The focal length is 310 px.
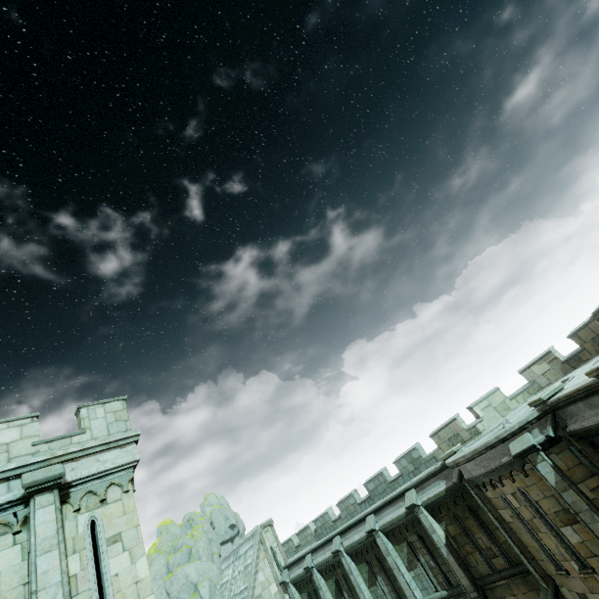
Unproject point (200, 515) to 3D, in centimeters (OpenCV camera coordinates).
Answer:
(-1495, 3267, 4762)

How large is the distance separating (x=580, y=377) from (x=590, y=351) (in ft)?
18.3

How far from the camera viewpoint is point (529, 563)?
37.4 ft

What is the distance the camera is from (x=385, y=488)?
865 inches

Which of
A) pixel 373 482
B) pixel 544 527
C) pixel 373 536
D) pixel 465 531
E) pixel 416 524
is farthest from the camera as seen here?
pixel 373 482

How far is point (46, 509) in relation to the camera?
282 inches

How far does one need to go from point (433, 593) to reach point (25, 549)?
1836cm

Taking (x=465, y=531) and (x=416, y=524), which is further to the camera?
(x=416, y=524)

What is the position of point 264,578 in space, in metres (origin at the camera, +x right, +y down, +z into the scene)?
(-2.58, 21.01, 23.60)

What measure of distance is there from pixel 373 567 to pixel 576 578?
1192 cm

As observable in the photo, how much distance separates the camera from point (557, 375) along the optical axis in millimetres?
17141

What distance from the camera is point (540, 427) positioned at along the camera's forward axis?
1022 centimetres

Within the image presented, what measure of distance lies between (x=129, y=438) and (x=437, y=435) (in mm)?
17464

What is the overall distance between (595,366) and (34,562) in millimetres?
13247

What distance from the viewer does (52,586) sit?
6.39 m

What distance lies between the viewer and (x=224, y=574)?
28.1 meters

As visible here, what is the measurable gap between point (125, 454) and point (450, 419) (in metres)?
17.5

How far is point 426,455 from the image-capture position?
20.2 m

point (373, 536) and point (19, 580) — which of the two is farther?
point (373, 536)

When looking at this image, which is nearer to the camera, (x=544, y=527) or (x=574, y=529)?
(x=574, y=529)

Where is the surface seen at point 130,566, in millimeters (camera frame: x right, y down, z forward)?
(-3930, 6232, 7376)

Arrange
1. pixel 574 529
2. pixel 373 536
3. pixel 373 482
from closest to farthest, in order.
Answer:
pixel 574 529 → pixel 373 536 → pixel 373 482

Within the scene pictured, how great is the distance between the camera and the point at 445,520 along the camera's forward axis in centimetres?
1549
